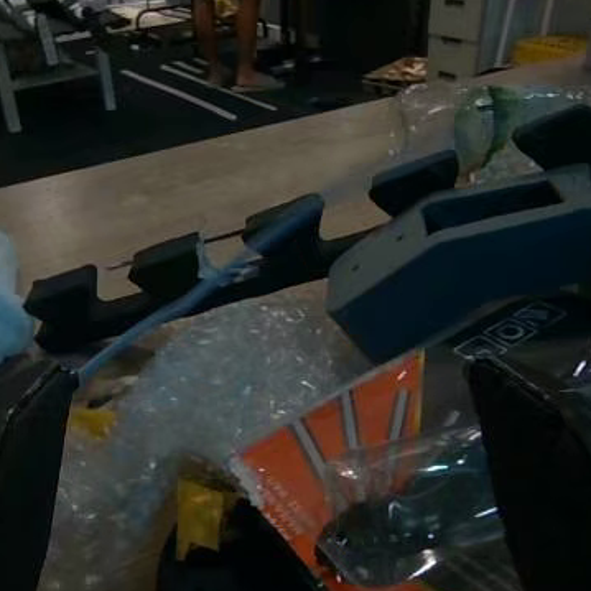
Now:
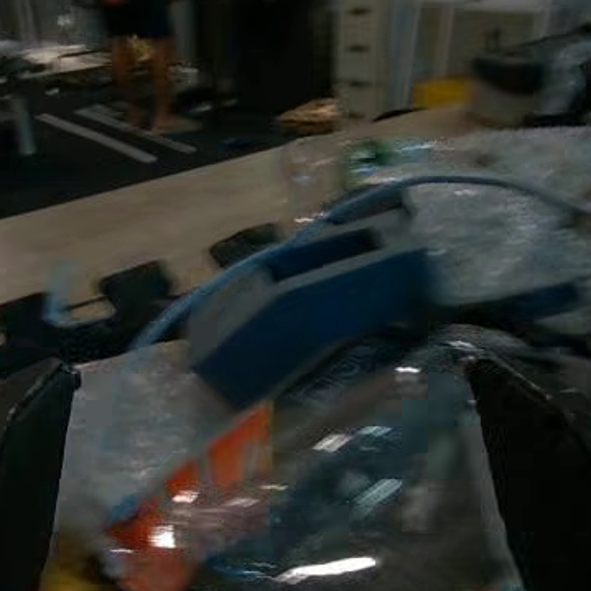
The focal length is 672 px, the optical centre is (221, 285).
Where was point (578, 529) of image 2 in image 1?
on the gripper
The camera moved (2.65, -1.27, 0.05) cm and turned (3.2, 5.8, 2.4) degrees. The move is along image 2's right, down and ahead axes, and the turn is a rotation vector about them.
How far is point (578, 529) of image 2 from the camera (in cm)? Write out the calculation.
In image 1: it moves with the camera, so can't triangulate
Depth by eye ~ 7.9 cm
